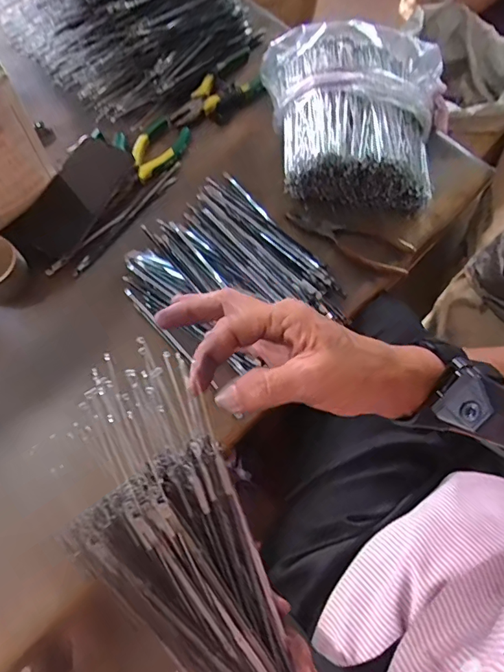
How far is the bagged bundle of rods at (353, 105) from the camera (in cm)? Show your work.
Edge pixels: (353, 19), (353, 208)
Actual span across the view ≈ 22.9 cm
Span in pixels = 208 - 19 = 189 px
Focal length ≈ 460 px
Distance = focal length × actual span / span in pixels = 460 × 22.9 / 189 = 55.7 cm
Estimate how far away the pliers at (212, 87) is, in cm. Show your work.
Edge pixels: (168, 119), (244, 61)
Actual span across the view ≈ 12.9 cm
Span in pixels = √((244 - 168)² + (119 - 61)²) = 96 px
Distance = focal length × actual span / span in pixels = 460 × 12.9 / 96 = 61.8 cm
